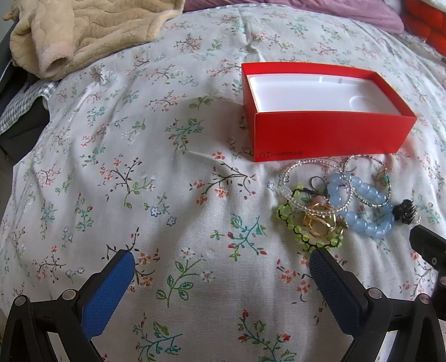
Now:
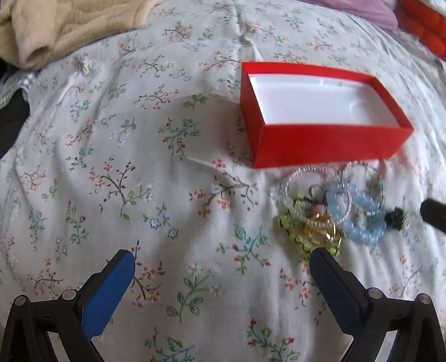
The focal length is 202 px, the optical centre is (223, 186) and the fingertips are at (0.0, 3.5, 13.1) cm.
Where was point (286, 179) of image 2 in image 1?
[285, 170]
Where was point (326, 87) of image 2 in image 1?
[326, 84]
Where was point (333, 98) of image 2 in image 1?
[333, 93]
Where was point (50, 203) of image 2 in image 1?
[62, 196]
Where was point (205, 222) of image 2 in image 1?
[201, 209]
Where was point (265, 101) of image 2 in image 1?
[263, 97]
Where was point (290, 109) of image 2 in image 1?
[287, 104]
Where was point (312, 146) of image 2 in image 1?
[310, 137]
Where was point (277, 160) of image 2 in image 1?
[276, 152]
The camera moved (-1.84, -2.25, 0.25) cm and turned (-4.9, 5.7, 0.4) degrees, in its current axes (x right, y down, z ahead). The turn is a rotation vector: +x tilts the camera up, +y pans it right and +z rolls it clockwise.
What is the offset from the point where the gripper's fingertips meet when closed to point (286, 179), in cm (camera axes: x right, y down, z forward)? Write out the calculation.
Match in image 1: (285, 170)
Lens distortion: small
With the camera's turn undone = (285, 170) rotated by (4.9, -5.7, -0.4) degrees = (264, 153)
Shift in y = 153 - 179 = -26 px
Pixels from centre = 153 - 186 = -33 px
Depth = (focal length * move down - pixels from centre * move ahead) / shift = (202 * (-2.25) - (-33) * 0.25) / (-26) = (-454.5 - (-8.25)) / (-26) = -446.25 / (-26) = 17.2 cm
Right of the camera ~ 5.6 cm
Down from the camera ~ -0.6 cm
Offset = (right, down, depth) - fingertips = (5.6, -0.6, 17.2) - (0.0, 3.5, 13.1) = (5.6, -4.1, 4.1) cm
Would the fingertips close on that exact spot? no
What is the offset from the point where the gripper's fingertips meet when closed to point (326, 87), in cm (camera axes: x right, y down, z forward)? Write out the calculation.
Match in image 1: (326, 84)
Lens distortion: large, but it mostly cancels out here
With the camera's turn undone = (326, 84) rotated by (4.9, -5.7, -0.4) degrees = (305, 66)
Shift in x = 305 - 326 = -21 px
Pixels from centre = 305 - 223 = 82 px
Depth = (focal length * move right - pixels from centre * move ahead) / shift = (202 * (-1.84) - 82 * 0.25) / (-21) = (-371.68 - 20.5) / (-21) = -392.18 / (-21) = 18.7 cm
Right of the camera ~ 11.8 cm
Down from the camera ~ -11.3 cm
Offset = (right, down, depth) - fingertips = (11.8, -11.3, 18.7) - (0.0, 3.5, 13.1) = (11.8, -14.8, 5.6) cm
Would the fingertips close on that exact spot? no
